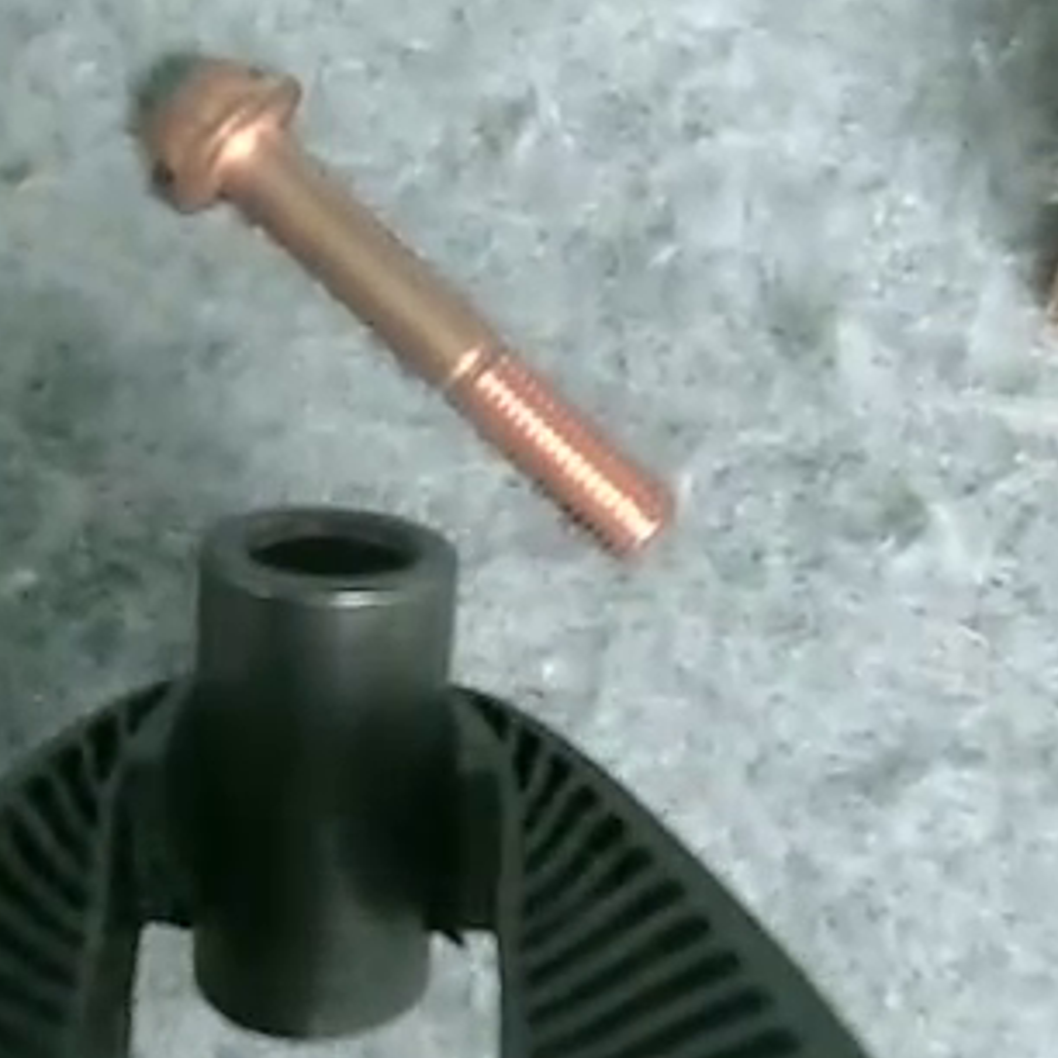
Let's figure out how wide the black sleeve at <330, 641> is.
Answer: Approx. 2.2 cm.
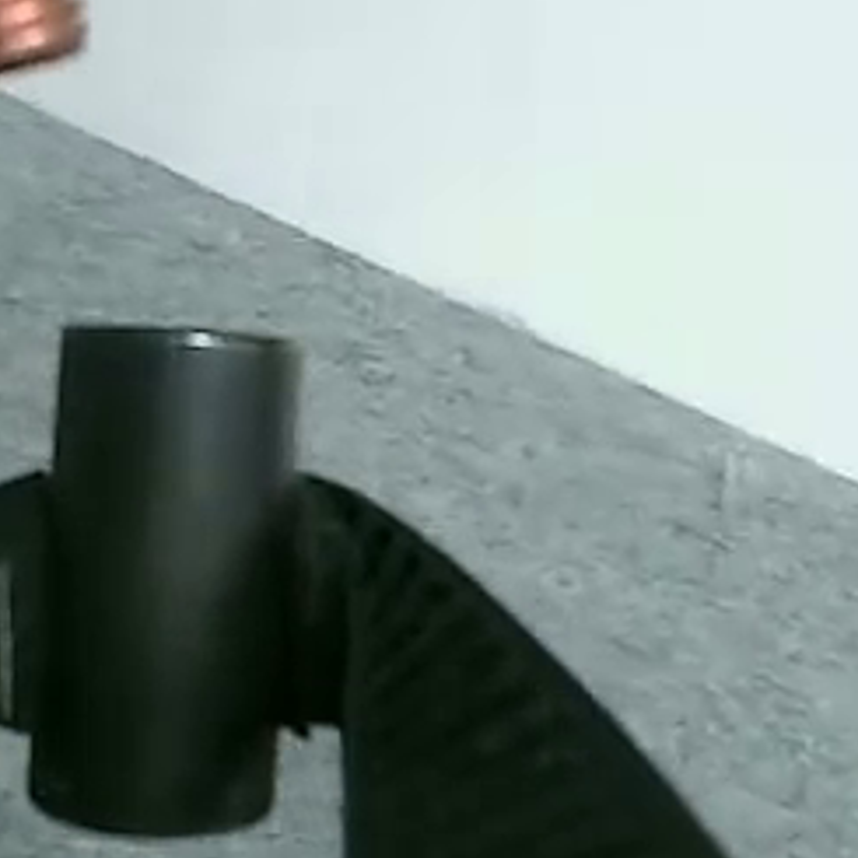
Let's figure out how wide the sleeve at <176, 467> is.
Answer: Approx. 1.7 cm.
